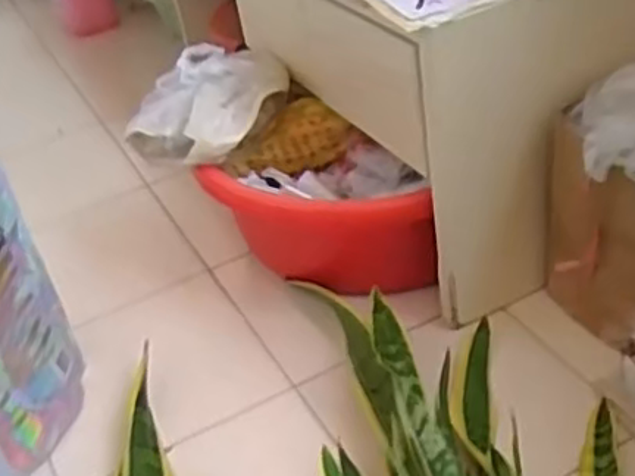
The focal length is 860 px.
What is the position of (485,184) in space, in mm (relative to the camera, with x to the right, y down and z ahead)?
(206, -66, 1047)

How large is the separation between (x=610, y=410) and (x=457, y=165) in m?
0.334

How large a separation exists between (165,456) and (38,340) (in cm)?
22.0

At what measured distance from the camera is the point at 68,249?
4.456 ft

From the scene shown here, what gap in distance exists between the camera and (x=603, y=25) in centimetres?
100.3

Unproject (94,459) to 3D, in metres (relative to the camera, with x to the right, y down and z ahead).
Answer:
(-0.266, 0.265, 1.042)

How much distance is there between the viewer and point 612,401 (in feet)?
3.241

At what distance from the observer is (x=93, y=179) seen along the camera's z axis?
5.083 ft

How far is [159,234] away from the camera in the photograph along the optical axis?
1402mm

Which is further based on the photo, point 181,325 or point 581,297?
point 181,325

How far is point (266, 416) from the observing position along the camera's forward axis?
3.426 ft

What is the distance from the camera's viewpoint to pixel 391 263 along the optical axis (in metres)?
1.139

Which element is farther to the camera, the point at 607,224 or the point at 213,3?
the point at 213,3

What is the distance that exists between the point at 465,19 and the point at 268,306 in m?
0.514

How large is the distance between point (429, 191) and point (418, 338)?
0.201 meters

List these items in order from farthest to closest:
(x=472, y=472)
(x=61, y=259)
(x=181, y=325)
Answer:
(x=61, y=259), (x=181, y=325), (x=472, y=472)

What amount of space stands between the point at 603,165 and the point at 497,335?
333mm

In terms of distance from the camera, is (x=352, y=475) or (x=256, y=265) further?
(x=256, y=265)

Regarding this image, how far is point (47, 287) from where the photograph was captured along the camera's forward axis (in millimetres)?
1104

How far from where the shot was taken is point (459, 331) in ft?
3.720

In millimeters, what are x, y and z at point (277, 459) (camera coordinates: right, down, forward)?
(-45, 249, 969)

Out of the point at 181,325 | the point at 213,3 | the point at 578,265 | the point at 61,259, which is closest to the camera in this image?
the point at 578,265

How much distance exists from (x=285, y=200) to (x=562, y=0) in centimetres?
42.1
